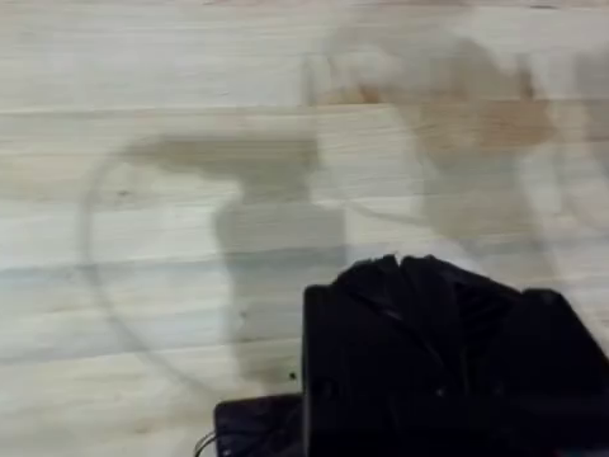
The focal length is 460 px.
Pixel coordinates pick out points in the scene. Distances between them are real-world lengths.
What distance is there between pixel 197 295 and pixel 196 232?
6.1 cm

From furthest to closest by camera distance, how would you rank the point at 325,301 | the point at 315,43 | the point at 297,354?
the point at 297,354 → the point at 315,43 → the point at 325,301

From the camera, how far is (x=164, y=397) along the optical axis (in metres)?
0.451

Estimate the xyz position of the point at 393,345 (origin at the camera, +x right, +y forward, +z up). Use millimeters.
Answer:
(27, 142, -36)

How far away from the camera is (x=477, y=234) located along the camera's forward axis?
48.8 centimetres

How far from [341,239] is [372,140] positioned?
0.102m

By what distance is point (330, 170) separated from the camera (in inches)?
17.90

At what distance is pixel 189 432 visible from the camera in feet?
1.507

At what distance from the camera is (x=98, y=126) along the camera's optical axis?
0.414 m

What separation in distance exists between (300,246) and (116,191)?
181 mm

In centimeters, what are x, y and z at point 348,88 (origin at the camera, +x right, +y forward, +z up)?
(4.2, 44.9, 13.5)

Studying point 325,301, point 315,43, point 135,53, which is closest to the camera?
point 325,301

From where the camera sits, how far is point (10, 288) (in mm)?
417

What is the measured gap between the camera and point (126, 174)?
16.63 inches

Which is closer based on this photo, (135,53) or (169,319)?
(135,53)

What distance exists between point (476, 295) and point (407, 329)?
35 mm

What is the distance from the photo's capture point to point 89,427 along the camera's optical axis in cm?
44.2

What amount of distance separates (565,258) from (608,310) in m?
0.083

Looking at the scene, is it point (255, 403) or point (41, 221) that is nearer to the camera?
point (41, 221)

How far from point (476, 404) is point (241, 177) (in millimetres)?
358

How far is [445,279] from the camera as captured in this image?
176mm

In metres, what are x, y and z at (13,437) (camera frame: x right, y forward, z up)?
(-0.278, 0.432, -0.199)

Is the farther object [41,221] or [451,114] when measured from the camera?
[451,114]
